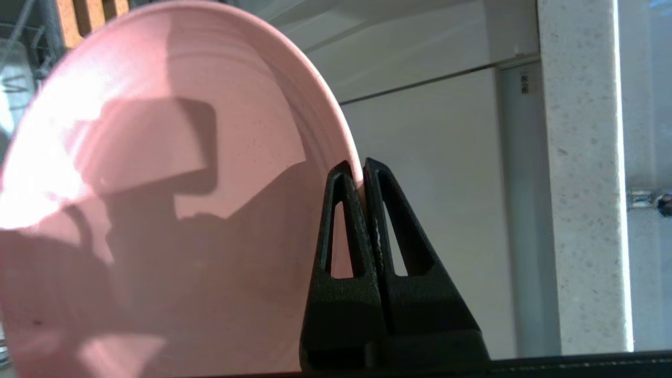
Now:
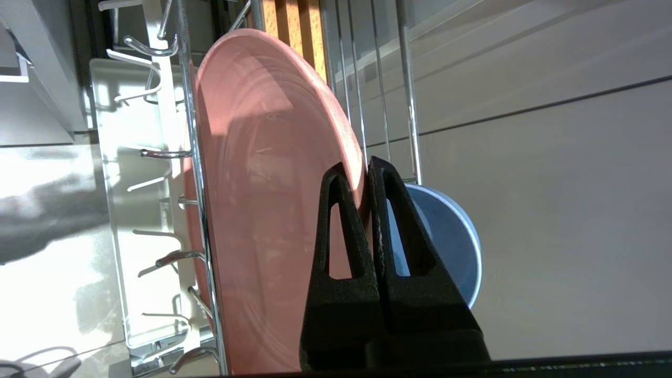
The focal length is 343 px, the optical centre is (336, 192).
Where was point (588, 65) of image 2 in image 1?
[387, 65]
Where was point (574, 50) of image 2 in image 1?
[377, 52]
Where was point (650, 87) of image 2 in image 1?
[422, 86]
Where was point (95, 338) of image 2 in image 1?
out of view
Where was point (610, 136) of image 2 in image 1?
[402, 123]
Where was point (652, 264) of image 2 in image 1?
[429, 221]
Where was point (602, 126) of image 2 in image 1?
[397, 115]
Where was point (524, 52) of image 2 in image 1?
[344, 50]
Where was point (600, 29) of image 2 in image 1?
[392, 37]
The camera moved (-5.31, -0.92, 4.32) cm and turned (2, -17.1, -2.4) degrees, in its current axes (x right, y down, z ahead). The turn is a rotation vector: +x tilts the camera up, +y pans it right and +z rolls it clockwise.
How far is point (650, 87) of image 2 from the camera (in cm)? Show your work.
Same point in image 1: (422, 86)
Lens distortion: small
Without the rotation = (422, 86) rotated by (-2, 17.1, 2.4) degrees = (547, 92)
Shift in x = 547 − 650 = -103 px
Pixels from centre = 547 − 336 = 211 px
Depth = (focal length × move right − pixels from centre × move ahead) / shift = (343 × (-5.31) − 211 × 4.32) / (-103) = (-1821.33 − 911.52) / (-103) = -2732.85 / (-103) = 26.5 cm
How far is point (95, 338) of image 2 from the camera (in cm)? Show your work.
Same point in image 1: out of view, so can't triangulate
Depth by eye ≈ 56.2 cm
